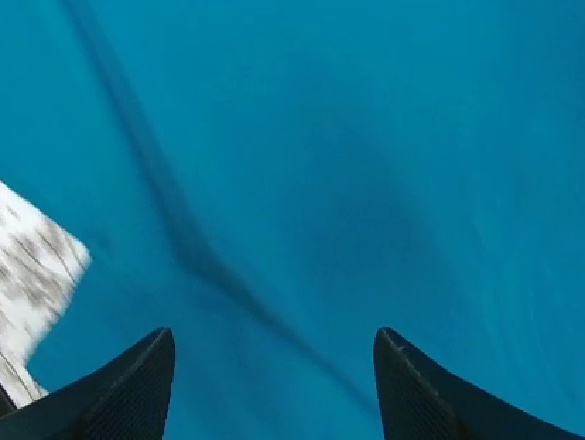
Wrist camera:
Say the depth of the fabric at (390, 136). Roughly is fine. 226 mm
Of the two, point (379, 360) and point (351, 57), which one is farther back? Point (351, 57)
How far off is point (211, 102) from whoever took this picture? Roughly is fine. 235 mm
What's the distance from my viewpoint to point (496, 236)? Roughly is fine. 225 mm
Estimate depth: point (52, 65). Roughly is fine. 243 mm
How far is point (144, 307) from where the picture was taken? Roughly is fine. 250 mm
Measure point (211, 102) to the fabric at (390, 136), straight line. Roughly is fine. 75 mm
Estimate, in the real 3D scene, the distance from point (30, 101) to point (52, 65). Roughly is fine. 19 mm
